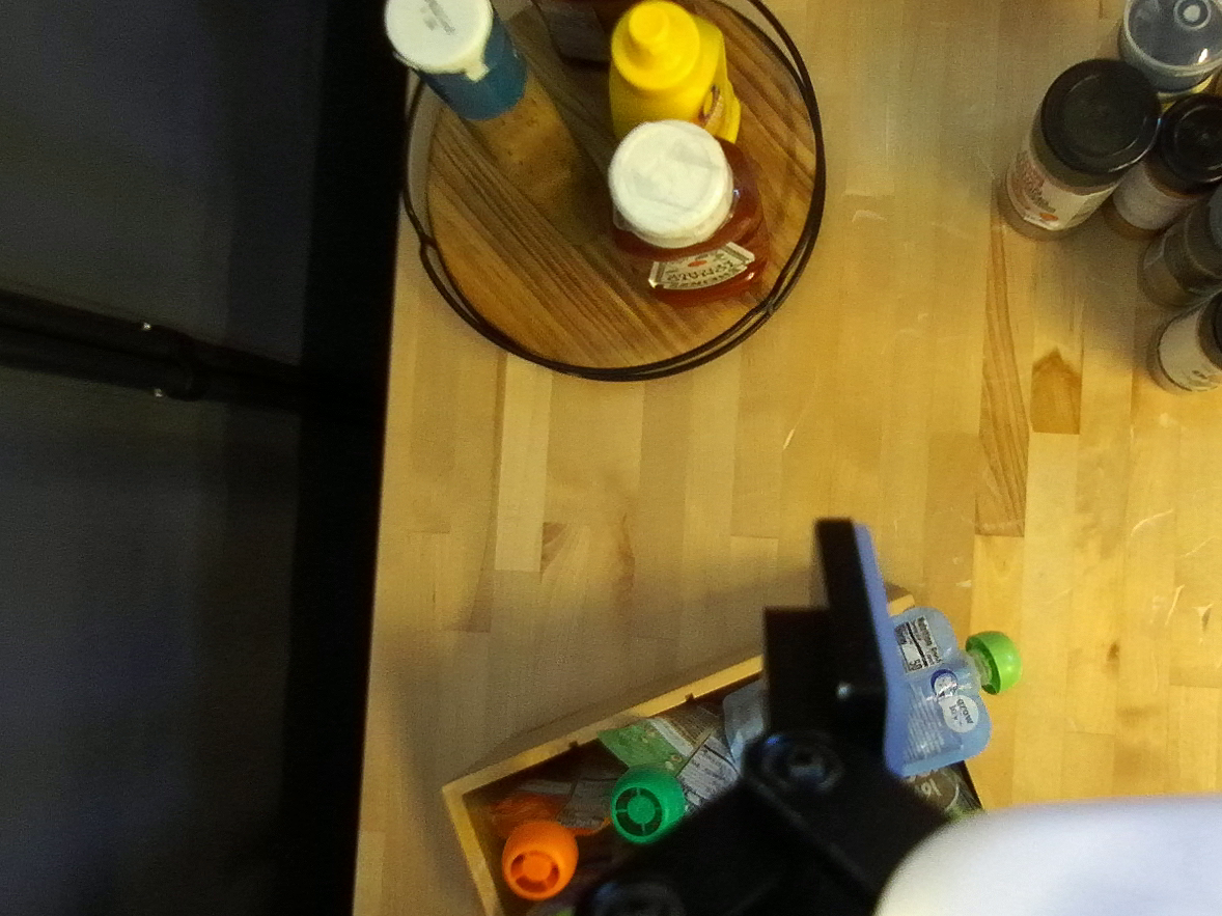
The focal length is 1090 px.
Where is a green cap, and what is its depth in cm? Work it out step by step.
Position in the image: (648, 801)
Edge pixels: (615, 827), (676, 778)
Apparent span = √((676 − 615)² + (827 − 778)²) = 78 px
True span ≈ 3.3 cm
Distance = focal length × true span ÷ apparent span = 1090 × 3.3 ÷ 78 = 46.1 cm
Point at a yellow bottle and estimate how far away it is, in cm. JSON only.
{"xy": [669, 54], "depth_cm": 48.3}
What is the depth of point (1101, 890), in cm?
7.4
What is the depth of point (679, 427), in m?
0.65
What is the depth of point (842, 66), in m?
0.65
